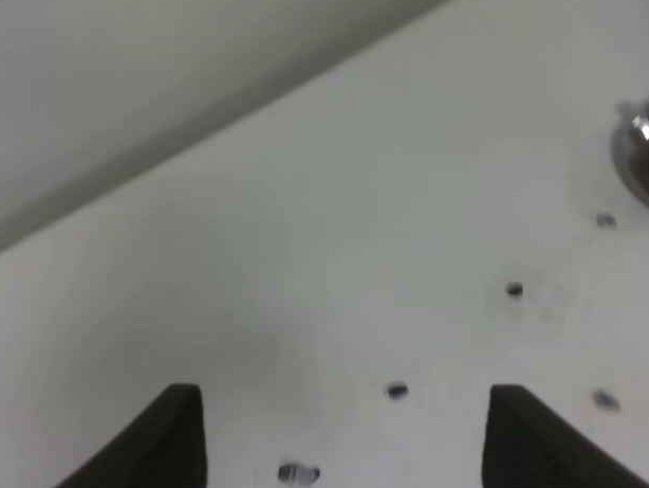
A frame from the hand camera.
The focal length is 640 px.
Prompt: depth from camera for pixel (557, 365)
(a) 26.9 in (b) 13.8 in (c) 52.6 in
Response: (b) 13.8 in

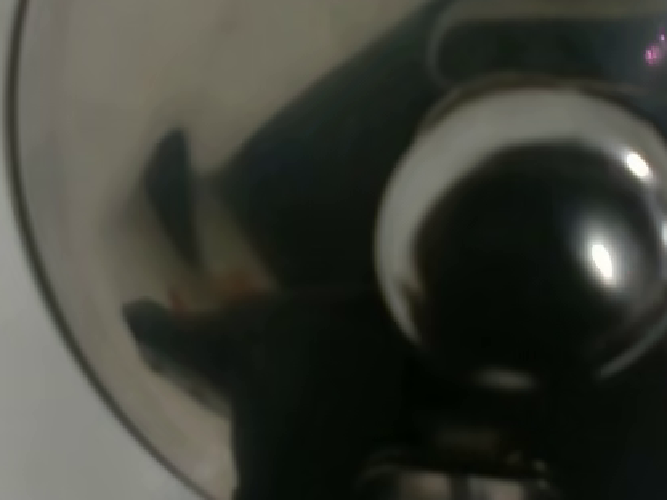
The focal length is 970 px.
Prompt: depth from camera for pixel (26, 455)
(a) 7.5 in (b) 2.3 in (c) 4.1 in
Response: (a) 7.5 in

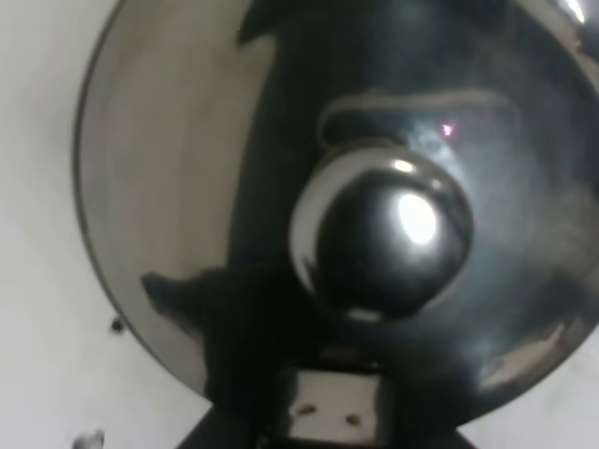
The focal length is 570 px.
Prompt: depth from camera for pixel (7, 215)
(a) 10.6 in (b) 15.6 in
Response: (a) 10.6 in

